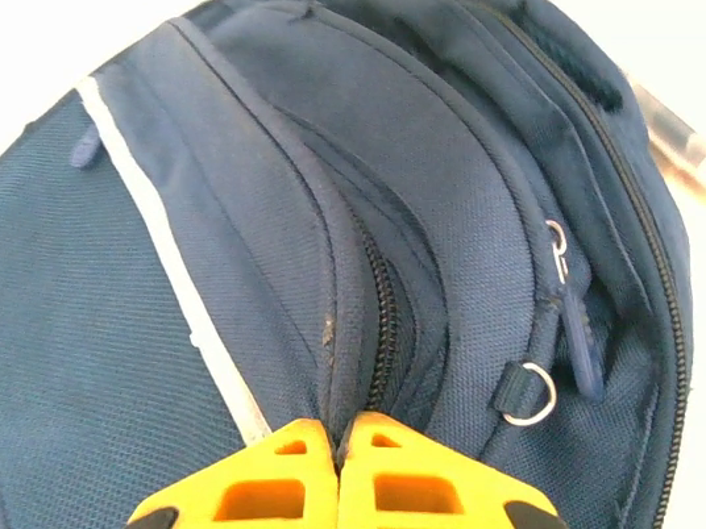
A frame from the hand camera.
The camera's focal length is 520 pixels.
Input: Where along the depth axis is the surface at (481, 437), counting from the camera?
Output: I'd say 114 millimetres.
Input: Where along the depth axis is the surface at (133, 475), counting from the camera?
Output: I'd say 146 millimetres.
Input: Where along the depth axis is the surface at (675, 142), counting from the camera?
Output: I'd say 209 millimetres.
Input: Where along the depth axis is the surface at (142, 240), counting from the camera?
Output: I'd say 174 millimetres.
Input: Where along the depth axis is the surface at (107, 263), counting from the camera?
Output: I'd say 179 millimetres.
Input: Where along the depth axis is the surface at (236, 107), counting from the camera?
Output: I'd say 147 millimetres.
